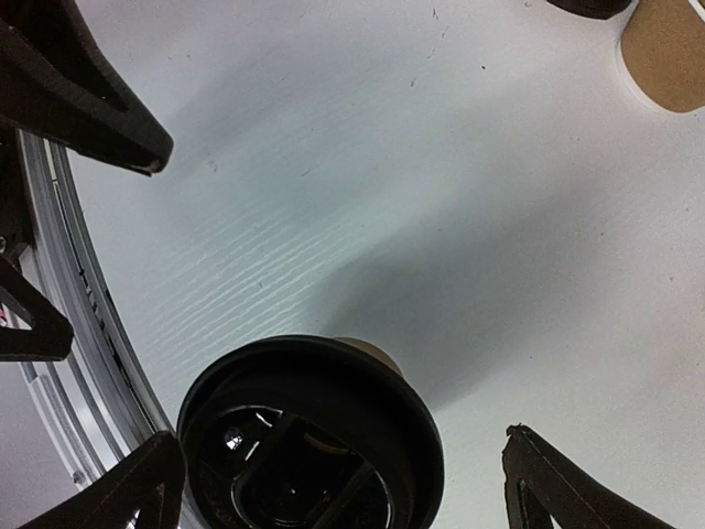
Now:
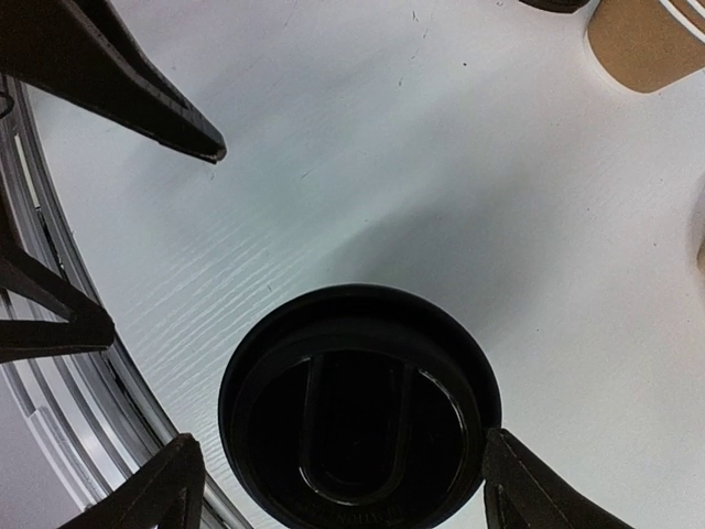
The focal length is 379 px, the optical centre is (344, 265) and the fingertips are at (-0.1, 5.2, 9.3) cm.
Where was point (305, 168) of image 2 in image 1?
[307, 165]
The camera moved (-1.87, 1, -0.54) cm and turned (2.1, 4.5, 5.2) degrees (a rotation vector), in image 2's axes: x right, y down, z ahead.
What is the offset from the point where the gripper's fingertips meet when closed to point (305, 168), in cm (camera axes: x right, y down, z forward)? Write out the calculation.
Same point in image 1: (307, 165)
Lens distortion: small
Corrected for the turn = (307, 165) rotated by (-2.1, -4.5, -5.2) degrees = (269, 184)
Disparity in x = 269 - 305 = -36 px
Pixels from centre = 269 - 344 = -75 px
Depth = (focal length · move right - pixels from centre · move ahead) / disparity = (379 · (-1.87) - (-75) · (-0.54)) / (-36) = (-708.73 - 40.5) / (-36) = -749.23 / (-36) = 20.8 cm
Right of the camera ≈ -2.2 cm
Down from the camera ≈ -5.5 cm
Offset = (right, down, depth) - fingertips = (-2.2, -5.5, 20.8) - (-0.1, 5.2, 9.3) = (-2.1, -10.7, 11.5) cm
Between the fingers? no
